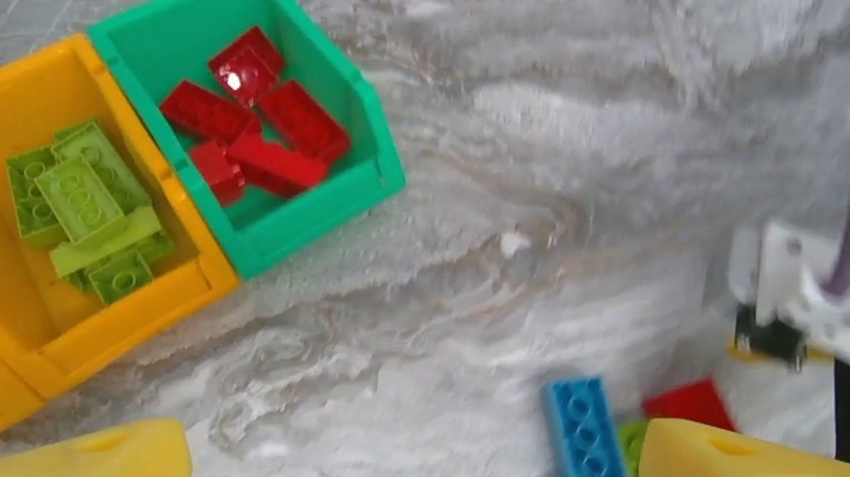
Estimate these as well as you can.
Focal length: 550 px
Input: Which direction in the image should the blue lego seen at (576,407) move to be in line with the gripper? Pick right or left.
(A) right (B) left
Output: B
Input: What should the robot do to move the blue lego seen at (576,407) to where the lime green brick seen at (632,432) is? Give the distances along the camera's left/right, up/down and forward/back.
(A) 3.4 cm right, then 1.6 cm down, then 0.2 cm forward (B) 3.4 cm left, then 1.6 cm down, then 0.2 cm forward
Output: A
